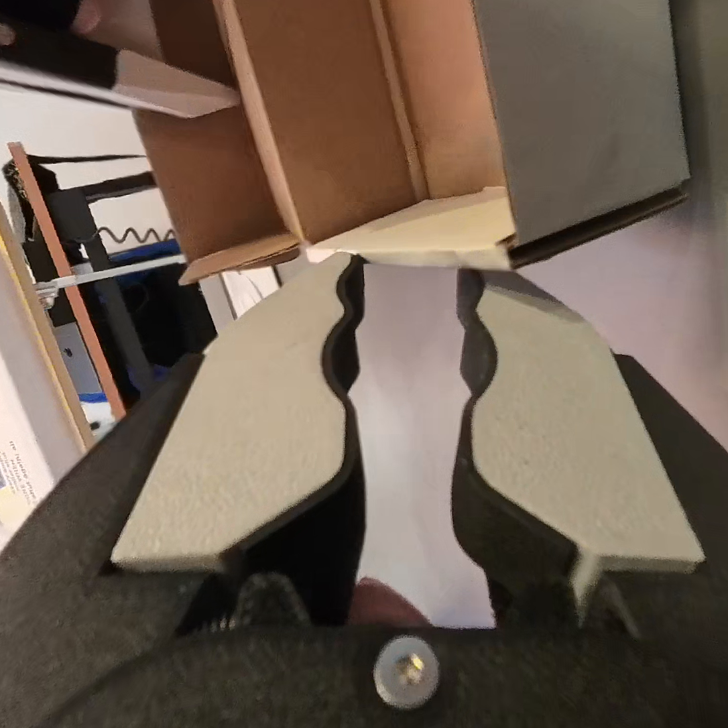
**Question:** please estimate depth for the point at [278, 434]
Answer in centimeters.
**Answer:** The z-distance from the camera to the point at [278, 434] is 8.1 centimeters.

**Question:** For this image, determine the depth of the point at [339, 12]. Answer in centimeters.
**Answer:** The estimated depth of the point at [339, 12] from the camera is 16.6 centimeters.

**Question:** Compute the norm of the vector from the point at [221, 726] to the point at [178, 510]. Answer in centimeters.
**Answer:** The distance of the point at [221, 726] from the point at [178, 510] is about 2.7 centimeters.

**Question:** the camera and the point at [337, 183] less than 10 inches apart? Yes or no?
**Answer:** Yes.

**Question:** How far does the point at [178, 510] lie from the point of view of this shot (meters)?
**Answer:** Looking through the camera, the point at [178, 510] is about 0.073 meters away.

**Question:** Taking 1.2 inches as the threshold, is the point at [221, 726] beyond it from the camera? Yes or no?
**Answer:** Yes.

